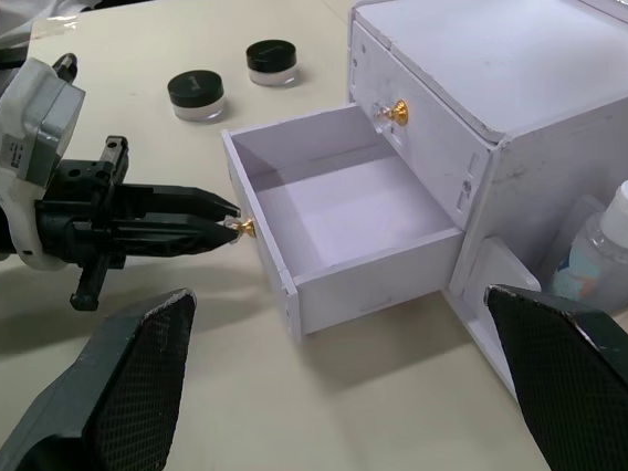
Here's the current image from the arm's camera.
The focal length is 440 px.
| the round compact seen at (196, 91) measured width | 5.3 centimetres |
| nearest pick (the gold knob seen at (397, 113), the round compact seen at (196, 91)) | the gold knob |
